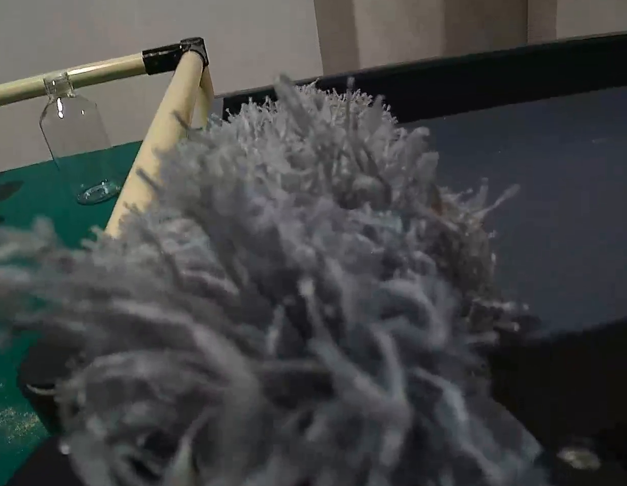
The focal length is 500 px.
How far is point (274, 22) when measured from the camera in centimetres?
138.0

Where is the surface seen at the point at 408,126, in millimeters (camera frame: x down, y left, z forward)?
(-109, -90, 461)

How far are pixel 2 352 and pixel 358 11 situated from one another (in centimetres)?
155.7

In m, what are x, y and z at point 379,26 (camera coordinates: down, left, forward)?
(-0.734, -0.224, 1.625)

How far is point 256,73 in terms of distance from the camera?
1445 millimetres

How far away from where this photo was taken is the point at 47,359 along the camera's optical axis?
0.134 metres

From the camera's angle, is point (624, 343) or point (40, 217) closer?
point (624, 343)

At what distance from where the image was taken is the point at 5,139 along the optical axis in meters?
1.595

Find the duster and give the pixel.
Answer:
(298, 276)

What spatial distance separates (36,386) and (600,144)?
0.419 meters

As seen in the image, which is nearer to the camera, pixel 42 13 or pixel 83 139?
pixel 83 139

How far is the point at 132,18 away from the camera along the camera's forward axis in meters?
1.473

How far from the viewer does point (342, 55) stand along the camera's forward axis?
1.656 m

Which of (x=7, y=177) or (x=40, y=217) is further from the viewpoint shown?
(x=7, y=177)

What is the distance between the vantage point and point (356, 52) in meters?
1.656

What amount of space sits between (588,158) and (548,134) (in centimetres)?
5.1

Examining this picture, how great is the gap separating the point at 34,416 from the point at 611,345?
30.2cm

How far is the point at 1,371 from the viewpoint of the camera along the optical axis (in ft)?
1.055
